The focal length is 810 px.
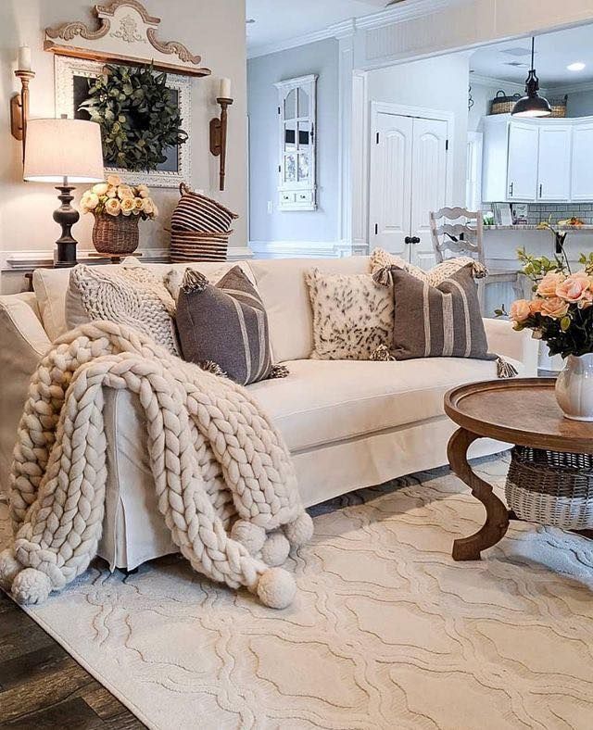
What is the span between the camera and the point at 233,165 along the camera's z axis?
5.07 metres

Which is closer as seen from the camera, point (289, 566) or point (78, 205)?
point (289, 566)

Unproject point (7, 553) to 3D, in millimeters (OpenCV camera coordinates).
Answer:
(-854, 558, 2385)

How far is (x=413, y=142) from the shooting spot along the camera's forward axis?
23.9 feet

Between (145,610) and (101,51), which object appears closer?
(145,610)

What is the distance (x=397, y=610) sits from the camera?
2.24 metres

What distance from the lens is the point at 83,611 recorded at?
224 cm

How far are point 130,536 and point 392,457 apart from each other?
1165 mm

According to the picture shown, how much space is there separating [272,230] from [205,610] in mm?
5783

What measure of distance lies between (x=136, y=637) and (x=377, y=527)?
1.05m

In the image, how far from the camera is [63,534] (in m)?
2.31

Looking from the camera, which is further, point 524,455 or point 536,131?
point 536,131

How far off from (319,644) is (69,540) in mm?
784

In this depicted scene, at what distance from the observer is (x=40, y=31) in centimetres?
411

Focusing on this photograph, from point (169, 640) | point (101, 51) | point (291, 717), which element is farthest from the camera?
point (101, 51)

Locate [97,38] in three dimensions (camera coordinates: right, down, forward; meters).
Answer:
(-1.05, -1.73, 4.27)

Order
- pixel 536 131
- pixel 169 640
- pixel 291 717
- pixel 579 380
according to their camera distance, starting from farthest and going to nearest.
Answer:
pixel 536 131 → pixel 579 380 → pixel 169 640 → pixel 291 717

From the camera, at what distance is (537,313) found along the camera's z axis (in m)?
2.45

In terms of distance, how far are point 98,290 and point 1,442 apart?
762 mm

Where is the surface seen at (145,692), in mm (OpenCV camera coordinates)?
(-344, 749, 1843)

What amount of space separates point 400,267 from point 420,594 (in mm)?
1839

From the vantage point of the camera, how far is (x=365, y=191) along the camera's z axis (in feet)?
22.8

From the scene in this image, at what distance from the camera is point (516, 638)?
6.82 ft
